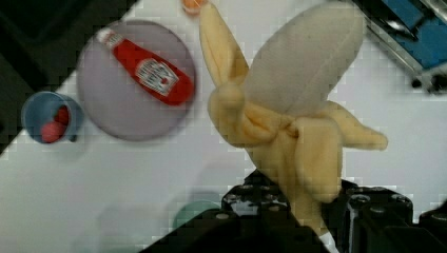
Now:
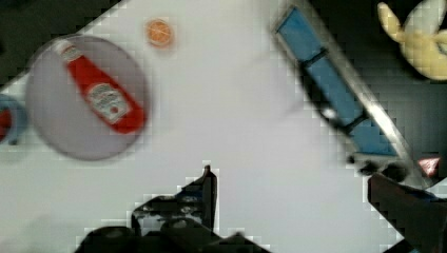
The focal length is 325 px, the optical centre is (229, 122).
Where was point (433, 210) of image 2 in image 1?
on the gripper
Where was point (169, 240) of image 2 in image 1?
on the gripper
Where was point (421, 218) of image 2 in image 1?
on the gripper
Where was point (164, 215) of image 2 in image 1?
on the gripper
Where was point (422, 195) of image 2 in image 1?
on the gripper
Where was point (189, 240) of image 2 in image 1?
on the gripper
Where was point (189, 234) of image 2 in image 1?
on the gripper
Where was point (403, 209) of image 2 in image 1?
on the gripper
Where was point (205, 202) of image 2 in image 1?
on the gripper
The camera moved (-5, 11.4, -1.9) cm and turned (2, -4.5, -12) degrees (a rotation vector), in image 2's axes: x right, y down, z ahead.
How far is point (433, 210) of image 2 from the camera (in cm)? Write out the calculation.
In image 1: it moves with the camera, so can't triangulate
Depth ≈ 12.4 cm
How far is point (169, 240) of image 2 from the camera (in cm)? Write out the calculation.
In image 1: it moves with the camera, so can't triangulate
Depth ≈ 9.5 cm
